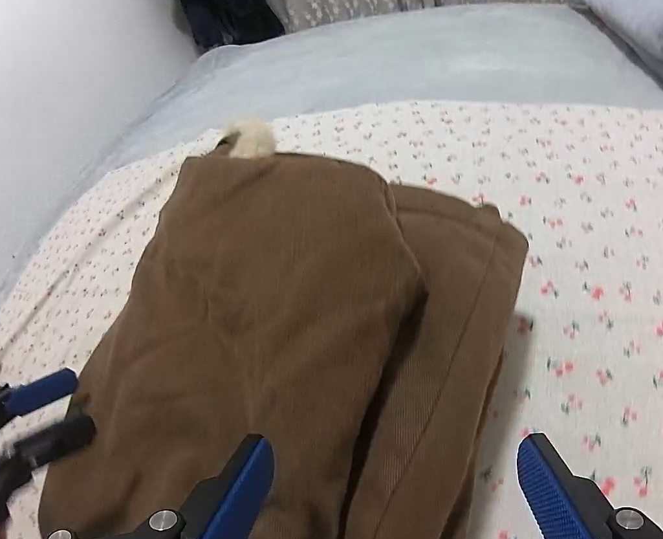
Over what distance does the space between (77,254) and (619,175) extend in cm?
75.1

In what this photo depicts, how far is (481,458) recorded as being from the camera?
19.0cm

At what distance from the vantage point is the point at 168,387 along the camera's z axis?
0.194 metres

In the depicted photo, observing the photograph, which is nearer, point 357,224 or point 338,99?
point 357,224

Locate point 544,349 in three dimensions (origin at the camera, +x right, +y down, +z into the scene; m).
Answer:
(0.134, 0.048, 0.222)

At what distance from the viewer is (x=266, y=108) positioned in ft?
2.384

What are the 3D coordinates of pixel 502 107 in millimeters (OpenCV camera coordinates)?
(213, -223, 462)

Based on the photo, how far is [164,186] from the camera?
0.587m

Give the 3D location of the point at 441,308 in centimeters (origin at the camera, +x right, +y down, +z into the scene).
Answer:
(5.2, 1.8, 18.4)

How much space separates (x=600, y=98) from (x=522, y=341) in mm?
432

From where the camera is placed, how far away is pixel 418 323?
7.11 inches

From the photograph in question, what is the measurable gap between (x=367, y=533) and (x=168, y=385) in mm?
127

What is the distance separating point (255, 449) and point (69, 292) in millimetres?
546

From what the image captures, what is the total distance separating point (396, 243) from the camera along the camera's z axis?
177 millimetres

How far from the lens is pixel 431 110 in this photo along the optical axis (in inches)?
19.73

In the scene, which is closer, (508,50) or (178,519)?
(178,519)

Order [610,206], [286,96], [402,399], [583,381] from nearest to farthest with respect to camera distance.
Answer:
[402,399]
[583,381]
[610,206]
[286,96]

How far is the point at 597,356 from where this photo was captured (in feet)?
0.668

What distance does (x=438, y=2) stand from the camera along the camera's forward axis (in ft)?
6.011

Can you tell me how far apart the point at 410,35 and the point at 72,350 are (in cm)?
93.8

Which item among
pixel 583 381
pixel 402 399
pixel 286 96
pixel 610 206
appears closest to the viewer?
pixel 402 399

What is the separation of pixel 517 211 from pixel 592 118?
0.228 meters

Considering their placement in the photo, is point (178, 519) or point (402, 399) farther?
point (402, 399)
